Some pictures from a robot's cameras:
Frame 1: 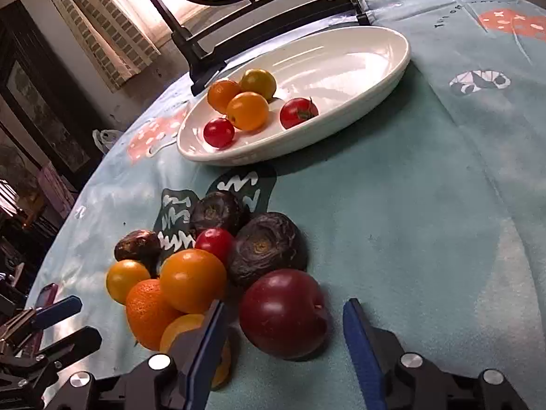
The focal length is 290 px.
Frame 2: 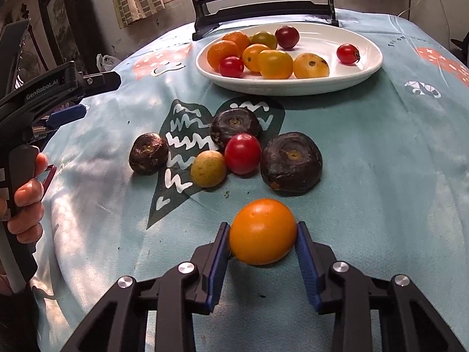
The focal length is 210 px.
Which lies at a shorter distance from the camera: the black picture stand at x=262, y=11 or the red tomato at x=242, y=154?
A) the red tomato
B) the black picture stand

A)

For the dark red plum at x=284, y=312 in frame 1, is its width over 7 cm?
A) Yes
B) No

B)

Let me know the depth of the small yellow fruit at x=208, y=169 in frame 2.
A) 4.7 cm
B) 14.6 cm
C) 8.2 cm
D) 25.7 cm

B)

